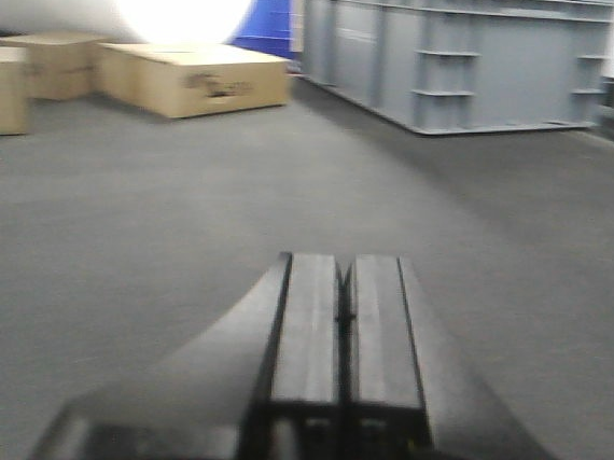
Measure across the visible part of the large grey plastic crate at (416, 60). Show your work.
True size ≈ 60.0 cm
Edges: (305, 54), (599, 70)
Size in pixels = √((599 - 305)² + (70 - 54)²) = 294 px
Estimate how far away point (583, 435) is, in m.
0.29
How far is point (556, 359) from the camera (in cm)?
35.7
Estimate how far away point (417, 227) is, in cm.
54.5
